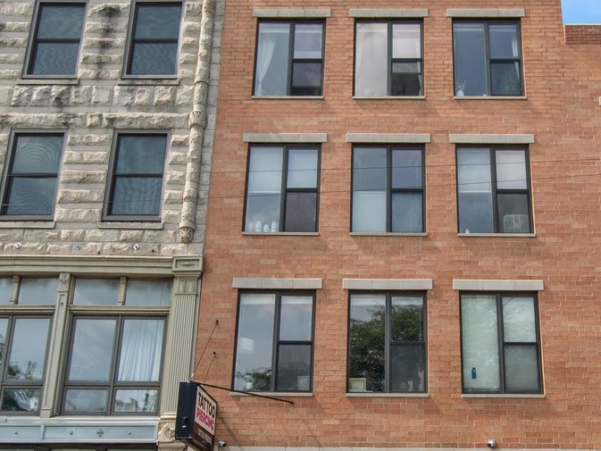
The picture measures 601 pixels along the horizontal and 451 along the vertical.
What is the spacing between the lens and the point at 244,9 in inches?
770

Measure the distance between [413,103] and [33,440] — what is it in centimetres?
1110

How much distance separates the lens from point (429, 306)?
15.9m

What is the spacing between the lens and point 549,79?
1787 cm

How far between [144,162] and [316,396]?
6871 mm

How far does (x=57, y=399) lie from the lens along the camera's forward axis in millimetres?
15853

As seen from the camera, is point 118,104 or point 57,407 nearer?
point 57,407

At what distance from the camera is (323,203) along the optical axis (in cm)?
1722

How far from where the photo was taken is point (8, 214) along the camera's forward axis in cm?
1798

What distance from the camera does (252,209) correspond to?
17.4 metres

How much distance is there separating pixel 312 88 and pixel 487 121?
4.25 meters

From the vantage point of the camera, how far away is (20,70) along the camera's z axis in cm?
1947

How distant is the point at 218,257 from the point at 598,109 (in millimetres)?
9345

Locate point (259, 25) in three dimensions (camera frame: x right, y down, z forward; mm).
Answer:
(-920, -4806, 19474)

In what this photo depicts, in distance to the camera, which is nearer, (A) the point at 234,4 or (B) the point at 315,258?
(B) the point at 315,258

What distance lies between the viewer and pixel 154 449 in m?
15.1

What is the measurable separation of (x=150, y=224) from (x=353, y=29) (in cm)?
686

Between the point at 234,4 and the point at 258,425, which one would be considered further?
the point at 234,4

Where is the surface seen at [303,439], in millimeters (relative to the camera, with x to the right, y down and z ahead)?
(62, 4327, 14899)

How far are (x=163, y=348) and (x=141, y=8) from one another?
29.1 feet

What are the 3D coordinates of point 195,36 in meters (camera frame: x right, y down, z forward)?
(-2.45, -4.48, 19.35)
